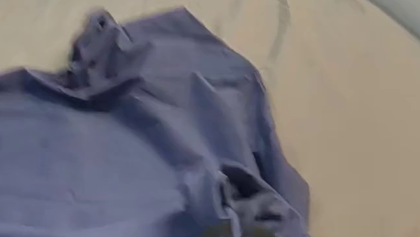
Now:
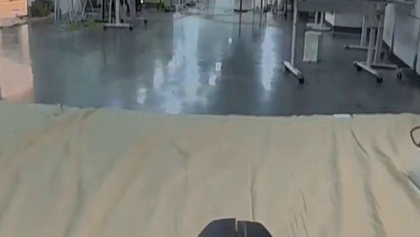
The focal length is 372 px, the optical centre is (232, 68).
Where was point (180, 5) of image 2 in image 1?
out of view
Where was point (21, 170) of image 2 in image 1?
out of view
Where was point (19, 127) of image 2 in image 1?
out of view
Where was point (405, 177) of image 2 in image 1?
out of view
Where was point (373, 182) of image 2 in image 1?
out of view
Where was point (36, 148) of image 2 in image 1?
out of view
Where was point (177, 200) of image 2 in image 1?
[69, 0]
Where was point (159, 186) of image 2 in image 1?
out of view
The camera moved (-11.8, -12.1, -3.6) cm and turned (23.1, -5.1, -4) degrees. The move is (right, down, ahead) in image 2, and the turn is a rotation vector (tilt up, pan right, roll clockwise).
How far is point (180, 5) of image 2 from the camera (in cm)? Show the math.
In image 1: out of view, so can't triangulate
Depth: about 682.5 cm
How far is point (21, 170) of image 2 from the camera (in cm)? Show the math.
In image 1: out of view, so can't triangulate
Depth: about 65.4 cm
